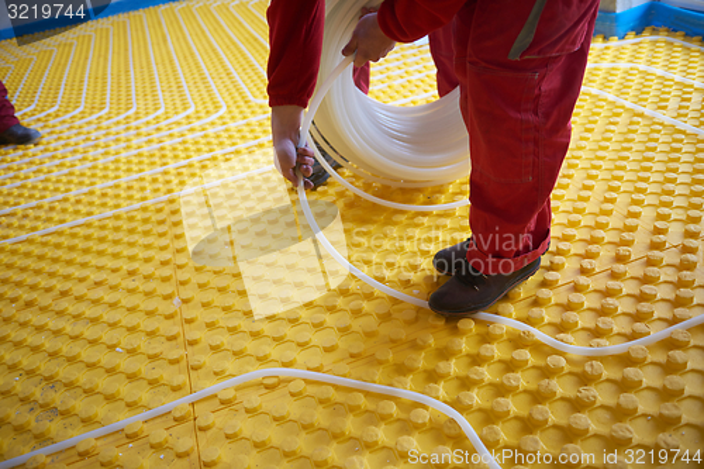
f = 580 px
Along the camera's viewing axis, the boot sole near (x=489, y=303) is 1.41 meters out.
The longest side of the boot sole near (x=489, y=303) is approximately 0.27 meters.
